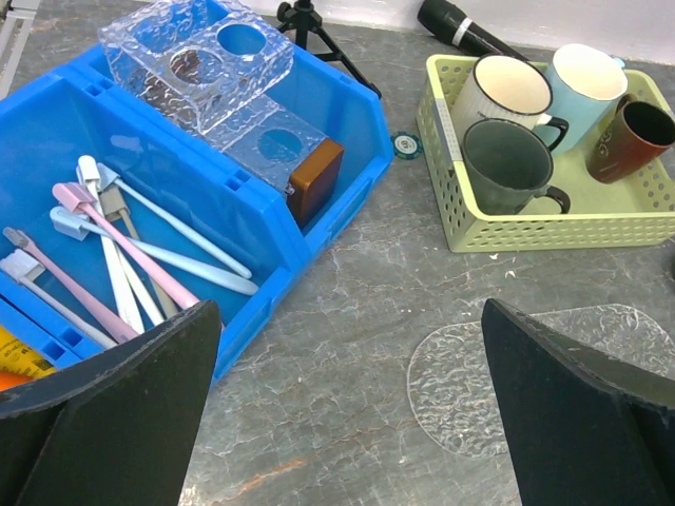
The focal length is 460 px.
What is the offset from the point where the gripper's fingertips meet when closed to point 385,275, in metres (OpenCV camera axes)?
(0.043, 0.003, 0.296)

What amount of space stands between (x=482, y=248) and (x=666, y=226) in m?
0.197

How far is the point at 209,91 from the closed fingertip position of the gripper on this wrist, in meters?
0.239

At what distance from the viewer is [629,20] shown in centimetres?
66.2

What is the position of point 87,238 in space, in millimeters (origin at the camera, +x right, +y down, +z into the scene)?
(-220, -13, 408)

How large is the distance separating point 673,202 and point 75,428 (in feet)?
1.986

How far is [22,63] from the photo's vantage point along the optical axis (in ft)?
1.632

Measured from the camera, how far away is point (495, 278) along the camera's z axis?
1.519 ft

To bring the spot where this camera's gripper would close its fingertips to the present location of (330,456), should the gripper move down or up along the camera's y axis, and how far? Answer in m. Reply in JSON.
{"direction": "down", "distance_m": 0.144}

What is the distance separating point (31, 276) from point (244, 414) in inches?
8.18

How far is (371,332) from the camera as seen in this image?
16.37 inches

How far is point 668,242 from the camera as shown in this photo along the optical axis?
525mm

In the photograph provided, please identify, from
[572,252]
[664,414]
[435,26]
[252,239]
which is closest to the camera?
[664,414]

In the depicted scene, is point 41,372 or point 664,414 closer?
point 664,414

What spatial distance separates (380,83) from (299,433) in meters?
0.420

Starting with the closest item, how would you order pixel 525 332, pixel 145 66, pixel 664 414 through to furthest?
pixel 664 414, pixel 525 332, pixel 145 66

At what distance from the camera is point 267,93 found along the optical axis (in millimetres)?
452

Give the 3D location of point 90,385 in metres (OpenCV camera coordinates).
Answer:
(-0.043, 0.023, 0.081)

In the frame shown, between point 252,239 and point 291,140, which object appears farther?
point 291,140

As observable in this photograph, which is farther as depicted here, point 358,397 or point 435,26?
point 435,26

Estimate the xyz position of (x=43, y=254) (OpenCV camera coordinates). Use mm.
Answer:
(-245, 1, 389)

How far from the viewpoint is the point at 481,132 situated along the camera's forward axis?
44.3cm

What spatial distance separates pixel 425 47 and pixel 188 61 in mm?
392

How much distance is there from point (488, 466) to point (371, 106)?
1.065ft

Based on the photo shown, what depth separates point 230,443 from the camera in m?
0.356

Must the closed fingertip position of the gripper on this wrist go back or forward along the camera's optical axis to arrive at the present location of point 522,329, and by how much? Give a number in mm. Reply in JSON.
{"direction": "back", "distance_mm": 37}

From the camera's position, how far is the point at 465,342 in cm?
42.5
